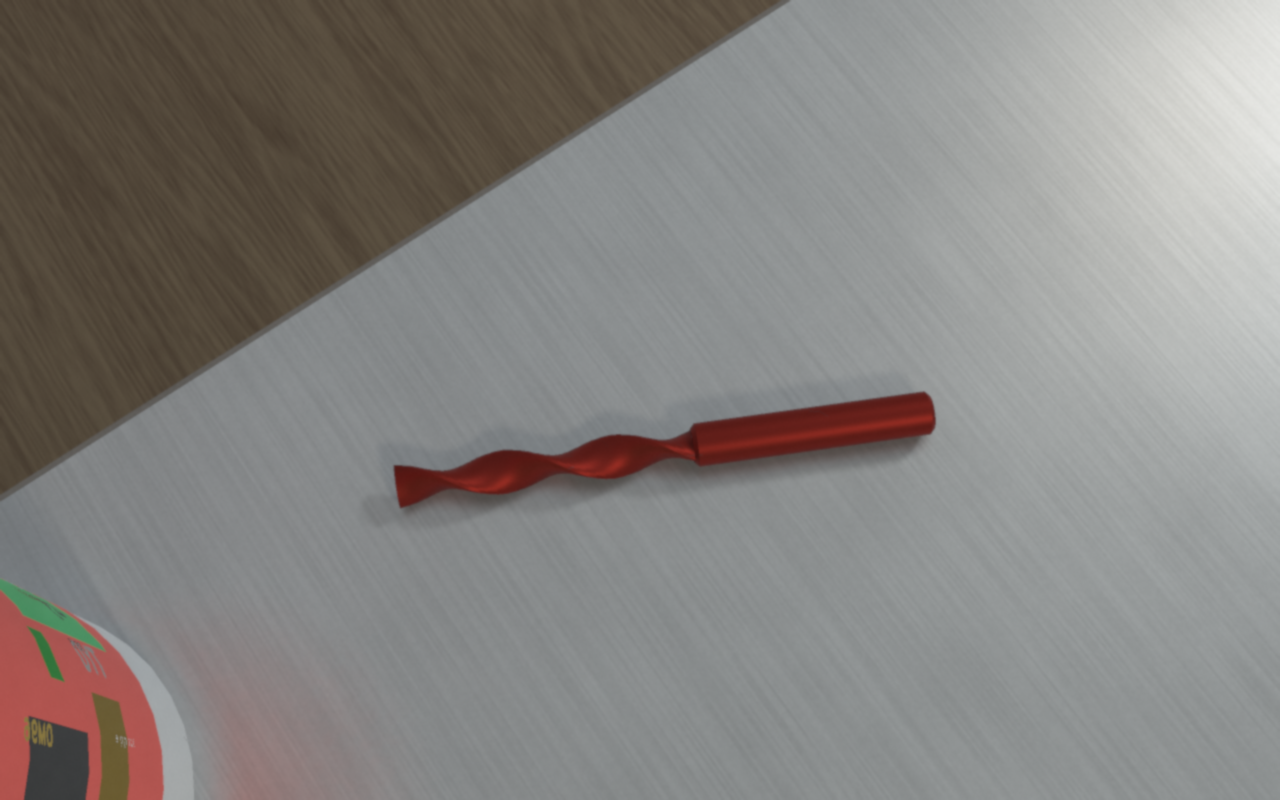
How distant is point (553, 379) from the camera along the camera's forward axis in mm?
249

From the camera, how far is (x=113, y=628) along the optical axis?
0.778 ft

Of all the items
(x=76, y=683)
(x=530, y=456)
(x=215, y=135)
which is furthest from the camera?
(x=215, y=135)

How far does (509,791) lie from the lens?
0.228 m

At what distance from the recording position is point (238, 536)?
24.2cm

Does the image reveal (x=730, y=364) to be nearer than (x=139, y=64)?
Yes

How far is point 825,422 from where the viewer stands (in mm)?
239

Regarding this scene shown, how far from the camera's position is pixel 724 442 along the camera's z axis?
0.238 meters

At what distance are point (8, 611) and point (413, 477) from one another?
0.071 metres

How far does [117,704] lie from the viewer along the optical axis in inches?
7.99

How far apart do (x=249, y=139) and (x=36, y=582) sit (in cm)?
84.6

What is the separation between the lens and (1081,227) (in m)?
0.257

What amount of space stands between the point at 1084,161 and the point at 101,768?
0.184m

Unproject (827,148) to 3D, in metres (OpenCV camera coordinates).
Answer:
(0.033, -0.044, 0.262)

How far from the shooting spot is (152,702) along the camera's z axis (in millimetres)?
221

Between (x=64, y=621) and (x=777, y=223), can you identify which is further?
(x=777, y=223)

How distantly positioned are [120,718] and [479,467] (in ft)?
0.218

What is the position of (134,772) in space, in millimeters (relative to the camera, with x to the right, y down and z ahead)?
(-68, 50, 203)

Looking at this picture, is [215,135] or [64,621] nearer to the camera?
[64,621]

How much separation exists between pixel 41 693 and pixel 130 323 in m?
0.869

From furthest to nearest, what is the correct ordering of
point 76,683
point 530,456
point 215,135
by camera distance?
1. point 215,135
2. point 530,456
3. point 76,683

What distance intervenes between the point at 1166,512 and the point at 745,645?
0.071 meters

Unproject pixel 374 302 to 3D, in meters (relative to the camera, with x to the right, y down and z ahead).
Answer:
(-0.045, -0.017, 0.254)
